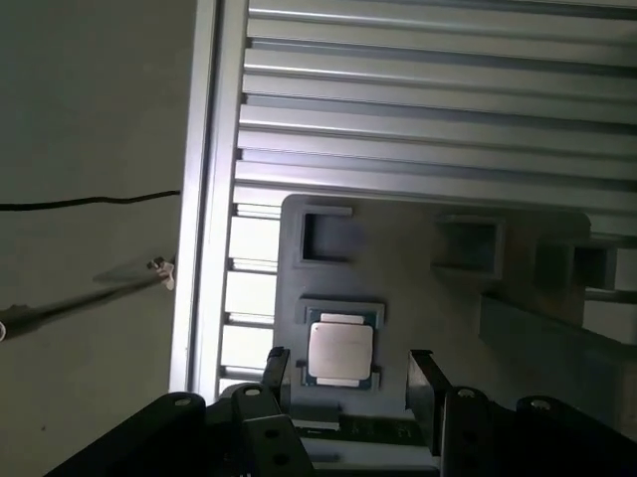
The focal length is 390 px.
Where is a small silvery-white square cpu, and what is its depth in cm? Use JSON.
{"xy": [341, 347], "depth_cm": 26.4}
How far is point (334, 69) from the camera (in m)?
0.279
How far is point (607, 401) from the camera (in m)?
0.141
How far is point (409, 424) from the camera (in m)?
0.274
